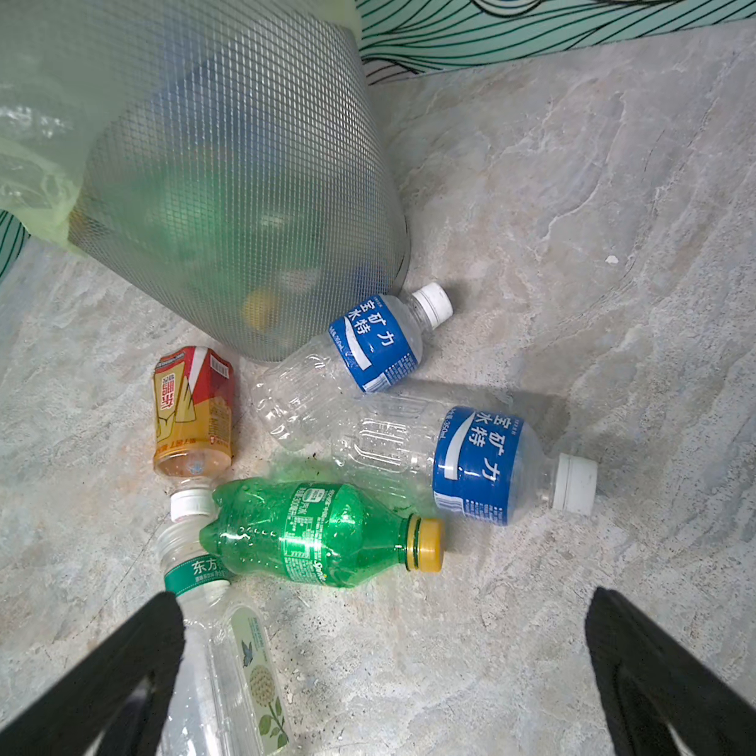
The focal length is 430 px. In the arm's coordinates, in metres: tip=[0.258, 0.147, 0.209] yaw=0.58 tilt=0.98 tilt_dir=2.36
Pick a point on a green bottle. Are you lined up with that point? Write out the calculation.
Green bottle: pixel (300, 531)
Where the gripper would land if it went straight down: (476, 610)
Offset right in the image ≈ -0.095 m
Offset up in the image ≈ 0.041 m
Image right, in the arm's axes = (cos(yaw), sin(yaw)) = (cos(0.58), sin(0.58)) = (0.836, 0.548)
Image up, in the arm's axes = (-sin(yaw), cos(yaw)) = (-0.548, 0.836)
Move = offset right × image right + offset up × image up = -0.095 × (0.836, 0.548) + 0.041 × (-0.548, 0.836) = (-0.102, -0.018) m
Target = tip + move = (0.258, 0.147) + (-0.102, -0.018) = (0.156, 0.129) m
Distance to move = √((-0.102)² + (-0.018)²) = 0.104 m
Lined up (within 0.02 m)? 0.104 ≥ 0.02, so no
